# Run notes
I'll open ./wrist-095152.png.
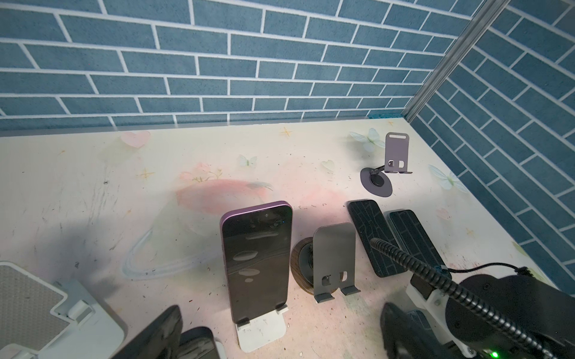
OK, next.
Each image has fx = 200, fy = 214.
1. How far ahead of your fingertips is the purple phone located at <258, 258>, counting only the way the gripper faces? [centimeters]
In the gripper's forward direction, the gap from the tips to the purple phone located at <258, 258> measures 9.3cm.
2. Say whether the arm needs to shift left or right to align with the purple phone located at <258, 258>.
To center on the purple phone located at <258, 258>, the arm must translate left.
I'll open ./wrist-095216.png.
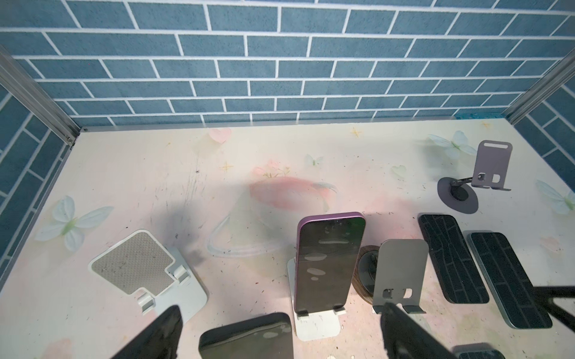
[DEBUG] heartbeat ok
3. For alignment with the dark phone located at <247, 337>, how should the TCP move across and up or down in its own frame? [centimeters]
The sideways and vertical offset from the gripper's axis to the dark phone located at <247, 337> is 2.5cm to the left and 7.1cm down.
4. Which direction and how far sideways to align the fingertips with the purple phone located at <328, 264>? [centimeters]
Centering the tool tip on the purple phone located at <328, 264> calls for a sideways translation of 5.3cm to the right.
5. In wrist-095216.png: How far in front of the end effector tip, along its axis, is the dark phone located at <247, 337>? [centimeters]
Measured along the approach axis, the fingertips are short of the dark phone located at <247, 337> by 2.6cm.
